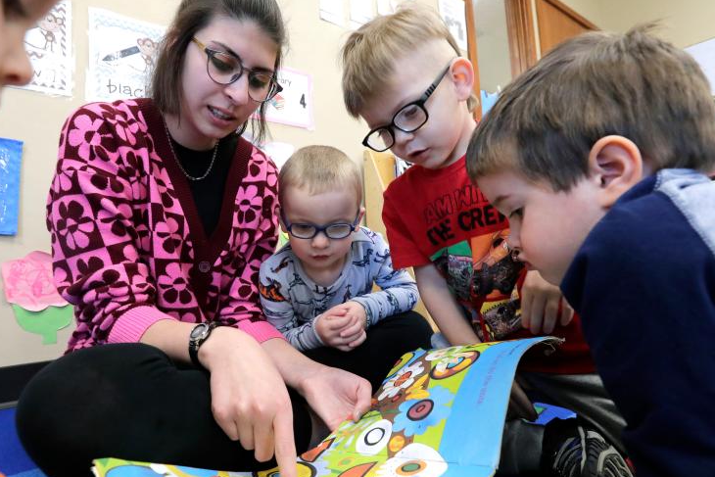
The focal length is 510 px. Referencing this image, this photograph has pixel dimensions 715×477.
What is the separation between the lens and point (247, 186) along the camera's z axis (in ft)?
2.84

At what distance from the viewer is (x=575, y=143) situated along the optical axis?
50cm

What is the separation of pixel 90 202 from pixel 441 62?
576 millimetres

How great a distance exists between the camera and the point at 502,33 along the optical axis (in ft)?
10.2

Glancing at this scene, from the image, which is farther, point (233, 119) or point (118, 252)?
point (233, 119)

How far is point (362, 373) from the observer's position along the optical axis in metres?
0.81

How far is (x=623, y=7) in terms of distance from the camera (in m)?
3.36

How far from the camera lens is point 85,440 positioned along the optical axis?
1.57 feet

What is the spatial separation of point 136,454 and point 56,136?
0.97 m

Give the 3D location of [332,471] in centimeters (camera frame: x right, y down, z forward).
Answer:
(-3, 23, 50)

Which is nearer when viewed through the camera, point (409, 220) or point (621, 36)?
point (621, 36)

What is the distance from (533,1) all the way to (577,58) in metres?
2.65

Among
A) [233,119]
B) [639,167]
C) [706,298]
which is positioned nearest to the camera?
[706,298]

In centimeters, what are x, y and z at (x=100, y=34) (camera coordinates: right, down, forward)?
(-65, -51, 125)

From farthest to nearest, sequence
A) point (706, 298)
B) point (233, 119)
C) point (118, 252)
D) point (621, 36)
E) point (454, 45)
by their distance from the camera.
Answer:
point (454, 45)
point (233, 119)
point (118, 252)
point (621, 36)
point (706, 298)

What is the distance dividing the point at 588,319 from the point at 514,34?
270 cm

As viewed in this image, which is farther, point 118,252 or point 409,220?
point 409,220

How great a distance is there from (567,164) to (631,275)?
0.51ft

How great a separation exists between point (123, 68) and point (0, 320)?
69 centimetres

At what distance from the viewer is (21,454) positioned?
0.81 m

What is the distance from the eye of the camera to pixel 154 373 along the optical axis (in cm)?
52

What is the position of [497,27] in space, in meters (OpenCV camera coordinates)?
(0.83, -1.27, 3.15)

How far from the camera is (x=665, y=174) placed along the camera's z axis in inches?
16.7
